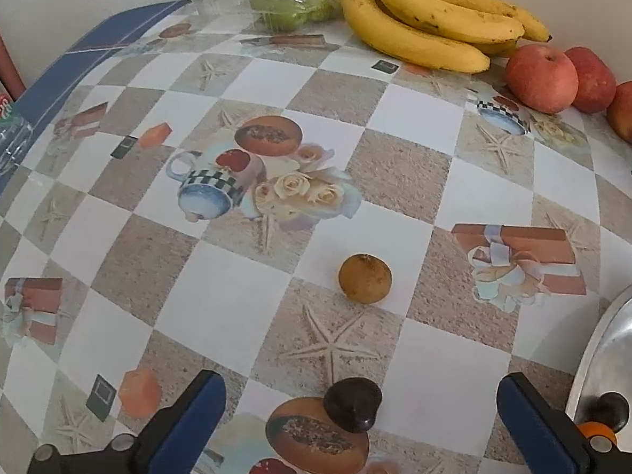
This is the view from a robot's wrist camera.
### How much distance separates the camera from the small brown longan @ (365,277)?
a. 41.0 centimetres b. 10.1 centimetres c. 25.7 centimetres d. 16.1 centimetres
d

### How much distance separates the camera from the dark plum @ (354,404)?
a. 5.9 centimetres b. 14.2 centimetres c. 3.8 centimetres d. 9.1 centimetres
b

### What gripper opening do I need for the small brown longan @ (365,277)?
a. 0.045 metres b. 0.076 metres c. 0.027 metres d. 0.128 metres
c

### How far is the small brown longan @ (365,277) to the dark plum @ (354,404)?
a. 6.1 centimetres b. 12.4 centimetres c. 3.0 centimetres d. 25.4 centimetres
a

